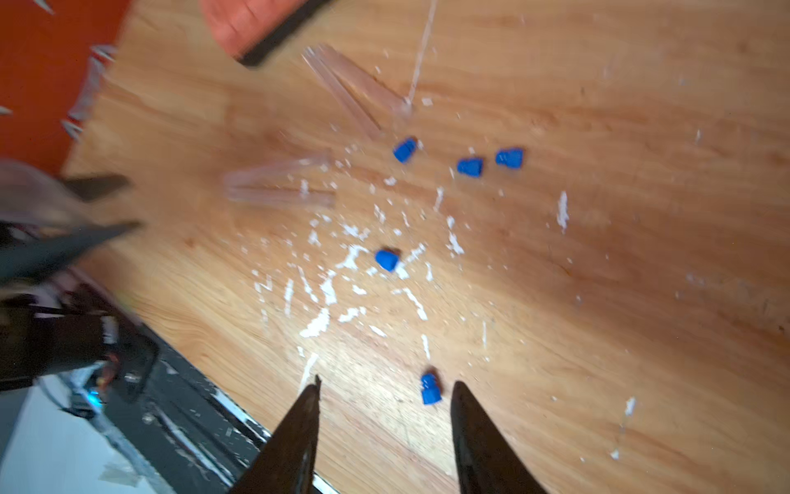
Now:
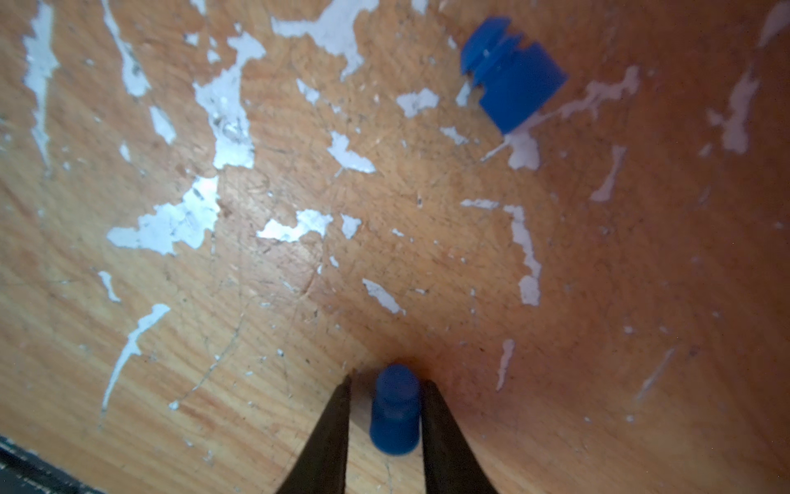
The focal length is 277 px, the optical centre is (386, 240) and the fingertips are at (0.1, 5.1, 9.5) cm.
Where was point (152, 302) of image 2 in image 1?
[312, 354]
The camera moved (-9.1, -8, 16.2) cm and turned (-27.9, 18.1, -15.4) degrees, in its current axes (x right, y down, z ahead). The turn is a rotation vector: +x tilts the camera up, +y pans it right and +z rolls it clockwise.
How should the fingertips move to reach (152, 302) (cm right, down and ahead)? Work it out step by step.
Match in image 1: (312, 354)
Lens distortion: small, but non-square pixels can throw off triangulation
Depth by eye: about 8.9 cm
Right of the camera: about -7.5 cm
Down from the camera: about 1.8 cm
From the fingertips = (right, down, depth) - fingertips = (-7.5, 1.8, 8.9) - (0.1, 5.1, 9.5) = (-7.6, -3.3, -0.6) cm
Between the fingers? no
